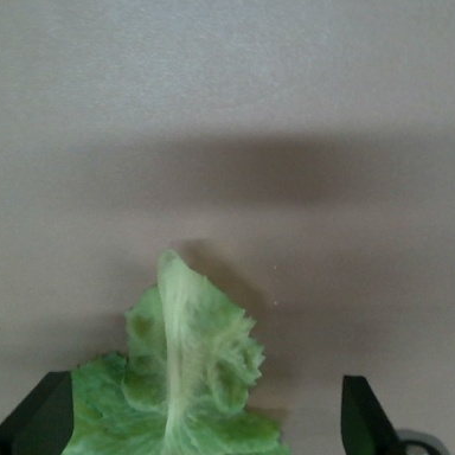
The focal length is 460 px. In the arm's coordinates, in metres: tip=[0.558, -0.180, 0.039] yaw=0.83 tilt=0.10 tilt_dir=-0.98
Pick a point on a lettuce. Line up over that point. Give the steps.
Lettuce: pixel (165, 434)
Spot straight below the gripper: (215, 351)
Error right in the image ≈ -0.023 m
Error up in the image ≈ -0.041 m
Image right, in the arm's axes = (cos(yaw), sin(yaw)) = (cos(0.83), sin(0.83)) = (0.675, 0.738)
Image up, in the arm's axes = (-sin(yaw), cos(yaw)) = (-0.738, 0.675)
Move = error right × image right + error up × image up = -0.023 × (0.675, 0.738) + (-0.041) × (-0.738, 0.675) = (0.015, -0.045) m
New position = tip + move = (0.558, -0.180) + (0.015, -0.045) = (0.573, -0.225) m
Distance to move = √(0.015² + (-0.045)²) = 0.047 m
Lined up to begin with (within 0.02 m)? 0.047 ≥ 0.02, so no
